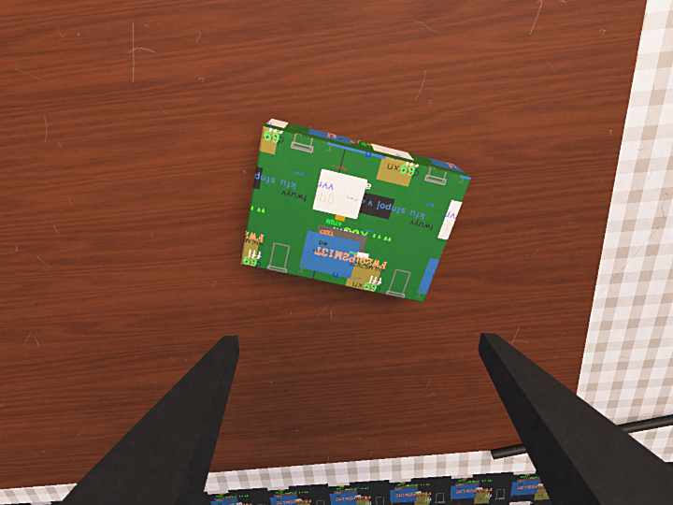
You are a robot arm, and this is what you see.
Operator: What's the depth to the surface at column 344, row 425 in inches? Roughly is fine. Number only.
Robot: 11
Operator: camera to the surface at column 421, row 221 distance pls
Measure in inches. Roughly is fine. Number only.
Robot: 7
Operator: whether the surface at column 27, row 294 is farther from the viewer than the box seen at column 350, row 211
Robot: Yes
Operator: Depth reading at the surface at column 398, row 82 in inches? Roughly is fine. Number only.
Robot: 7
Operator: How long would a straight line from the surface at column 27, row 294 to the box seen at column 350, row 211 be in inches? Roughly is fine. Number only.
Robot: 8
